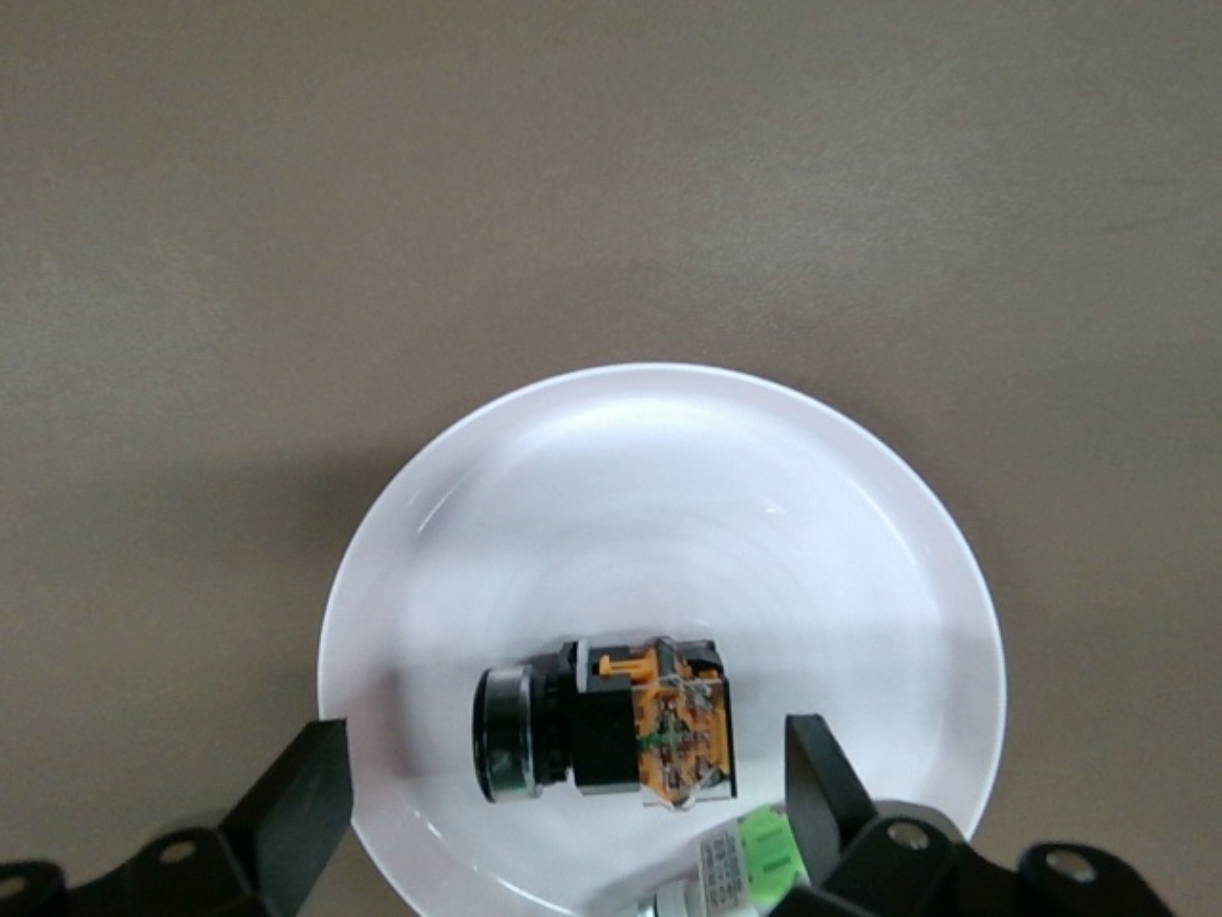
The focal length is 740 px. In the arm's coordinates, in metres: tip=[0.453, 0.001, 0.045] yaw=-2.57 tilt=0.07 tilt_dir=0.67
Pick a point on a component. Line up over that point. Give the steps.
Component: at (631, 717)
Spot straight below the gripper: (580, 677)
Offset right in the picture ~ 0.013 m
Offset up in the picture ~ -0.008 m
Picture right, in the arm's axes = (cos(yaw), sin(yaw)) = (cos(-2.57), sin(-2.57)) = (-0.841, -0.541)
Picture up, in the arm's axes = (-sin(yaw), cos(yaw)) = (0.541, -0.841)
Move = offset right * picture right + offset up * picture up = 0.013 * (-0.841, -0.541) + (-0.008) * (0.541, -0.841) = (-0.015, 0.000) m
Goal = tip + move = (0.453, 0.001) + (-0.015, 0.000) = (0.438, 0.001) m
Length of the move = sqrt((-0.015)**2 + 0.000**2) = 0.015 m
Lined up already (within 0.02 m)? 0.015 < 0.02, so yes
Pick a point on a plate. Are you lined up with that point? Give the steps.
Plate: at (634, 501)
Spot straight below the gripper: (580, 677)
Offset right in the picture ~ 0.014 m
Offset up in the picture ~ 0.043 m
Picture right, in the arm's axes = (cos(yaw), sin(yaw)) = (cos(-2.57), sin(-2.57)) = (-0.841, -0.541)
Picture up, in the arm's axes = (-sin(yaw), cos(yaw)) = (0.541, -0.841)
Move = offset right * picture right + offset up * picture up = 0.014 * (-0.841, -0.541) + 0.043 * (0.541, -0.841) = (0.011, -0.044) m
Goal = tip + move = (0.453, 0.001) + (0.011, -0.044) = (0.464, -0.043) m
Length of the move = sqrt(0.011**2 + (-0.044)**2) = 0.045 m
Lined up (within 0.02 m)? 0.045 >= 0.02, so no
